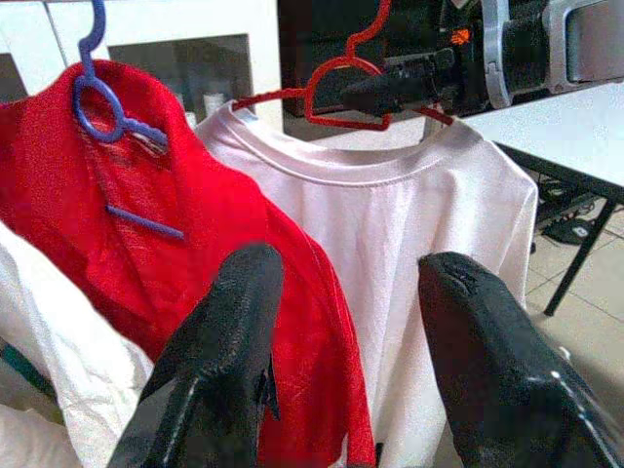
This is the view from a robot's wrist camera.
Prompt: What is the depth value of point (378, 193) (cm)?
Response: Roughly 35.8 cm.

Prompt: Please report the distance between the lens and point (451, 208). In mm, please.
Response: The depth is 331 mm.

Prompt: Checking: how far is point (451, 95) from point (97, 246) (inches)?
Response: Approximately 10.9 in.

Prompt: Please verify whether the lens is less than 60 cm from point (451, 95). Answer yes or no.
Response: Yes.

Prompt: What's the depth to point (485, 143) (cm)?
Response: Depth: 31.7 cm.

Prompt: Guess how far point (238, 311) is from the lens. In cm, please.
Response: The camera is 7.0 cm from point (238, 311).

